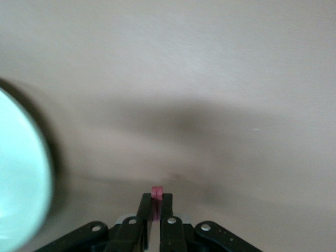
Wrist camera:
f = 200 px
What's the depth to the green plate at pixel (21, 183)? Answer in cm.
20.8 cm.

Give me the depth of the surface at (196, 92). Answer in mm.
186 mm.

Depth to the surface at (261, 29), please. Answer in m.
0.171 m.

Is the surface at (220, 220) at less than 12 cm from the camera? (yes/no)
No.

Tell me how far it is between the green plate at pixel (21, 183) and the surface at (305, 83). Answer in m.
0.290 m.

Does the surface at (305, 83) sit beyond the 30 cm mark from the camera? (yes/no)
No.

